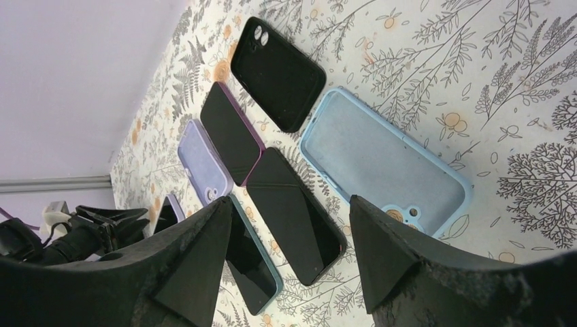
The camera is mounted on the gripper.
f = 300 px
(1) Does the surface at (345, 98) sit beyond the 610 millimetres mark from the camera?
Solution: No.
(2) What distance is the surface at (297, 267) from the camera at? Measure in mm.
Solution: 302 millimetres.
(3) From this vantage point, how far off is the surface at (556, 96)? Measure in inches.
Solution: 6.6 inches.
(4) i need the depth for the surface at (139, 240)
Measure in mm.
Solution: 623 millimetres.
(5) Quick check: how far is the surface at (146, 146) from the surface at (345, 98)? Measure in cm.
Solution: 51.7 centimetres.
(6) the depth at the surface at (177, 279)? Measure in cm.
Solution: 8.2 centimetres.
